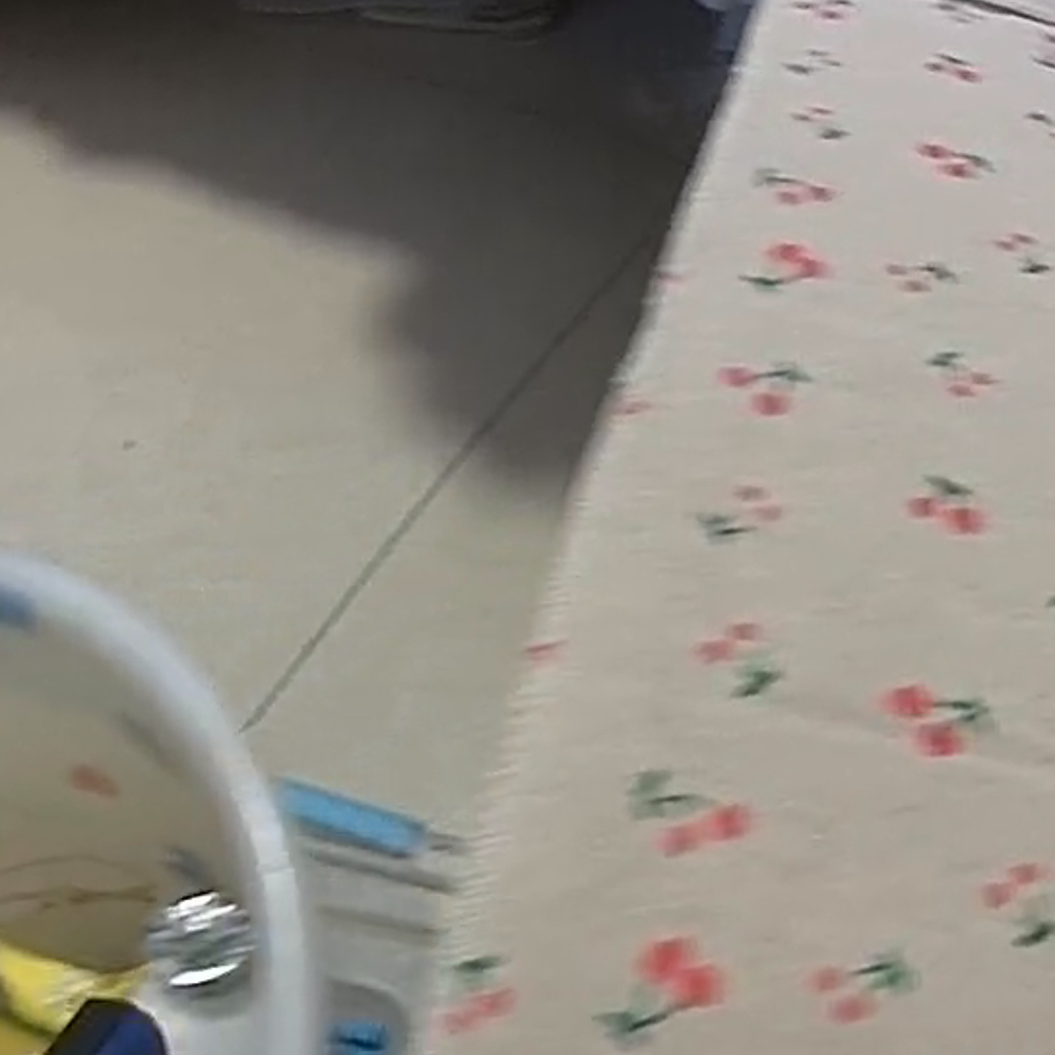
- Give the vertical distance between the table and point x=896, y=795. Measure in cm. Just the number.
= 0.0
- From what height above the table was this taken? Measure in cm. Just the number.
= 17.6
